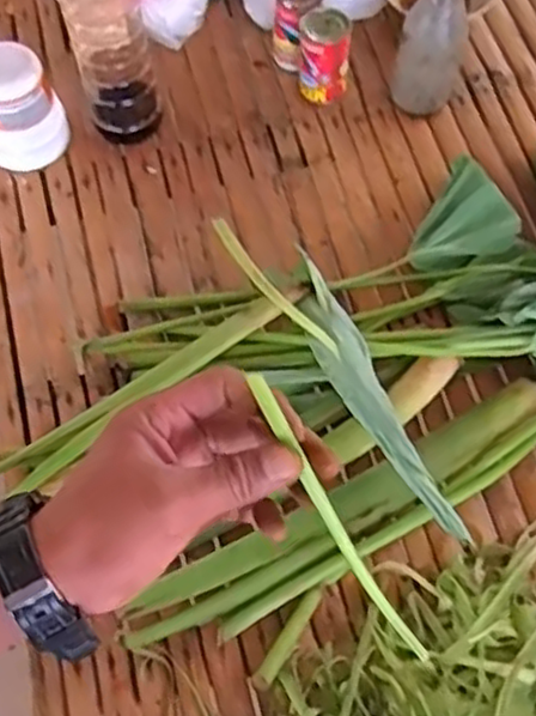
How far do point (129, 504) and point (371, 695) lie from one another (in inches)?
14.64

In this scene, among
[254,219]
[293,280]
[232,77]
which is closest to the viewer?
[293,280]

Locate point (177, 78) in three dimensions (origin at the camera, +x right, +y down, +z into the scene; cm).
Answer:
(-10.4, -32.0, 96.2)

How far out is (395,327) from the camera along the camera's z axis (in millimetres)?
809

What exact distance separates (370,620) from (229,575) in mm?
123

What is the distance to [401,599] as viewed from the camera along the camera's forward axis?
26.80 inches

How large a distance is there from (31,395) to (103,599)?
0.446m

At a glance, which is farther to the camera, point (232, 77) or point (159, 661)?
point (232, 77)

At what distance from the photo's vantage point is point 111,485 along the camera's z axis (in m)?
0.363

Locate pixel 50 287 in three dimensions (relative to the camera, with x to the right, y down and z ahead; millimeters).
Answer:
(-225, -71, 849)

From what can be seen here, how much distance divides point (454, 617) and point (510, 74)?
0.616 m

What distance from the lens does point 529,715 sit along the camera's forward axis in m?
0.613

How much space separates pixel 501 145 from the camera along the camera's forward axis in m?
0.897

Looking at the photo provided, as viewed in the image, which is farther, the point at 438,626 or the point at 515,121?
the point at 515,121

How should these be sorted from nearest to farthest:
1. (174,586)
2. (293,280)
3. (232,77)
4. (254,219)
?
(174,586) → (293,280) → (254,219) → (232,77)

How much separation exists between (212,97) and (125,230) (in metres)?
0.196

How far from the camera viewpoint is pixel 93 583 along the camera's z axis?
35.5 centimetres

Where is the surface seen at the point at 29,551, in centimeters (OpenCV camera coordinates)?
(-10.8, 8.8, 36.4)

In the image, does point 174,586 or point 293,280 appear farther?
point 293,280

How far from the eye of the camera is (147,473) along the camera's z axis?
363 millimetres

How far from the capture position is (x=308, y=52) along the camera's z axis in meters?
0.895

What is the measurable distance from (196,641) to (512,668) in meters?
0.255

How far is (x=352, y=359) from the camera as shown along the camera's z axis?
2.378ft
